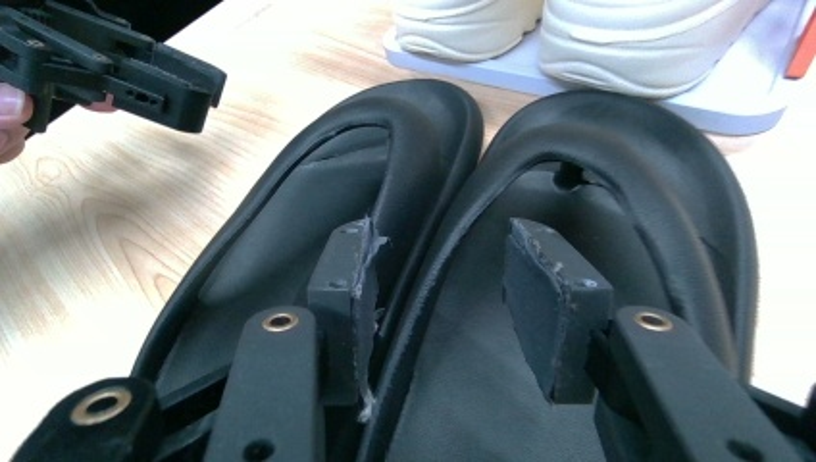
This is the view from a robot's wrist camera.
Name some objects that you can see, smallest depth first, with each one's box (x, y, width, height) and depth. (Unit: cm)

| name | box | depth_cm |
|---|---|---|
| white shoe | [539, 0, 229, 98] | 18.4 |
| light purple tray | [383, 0, 433, 135] | 19.7 |

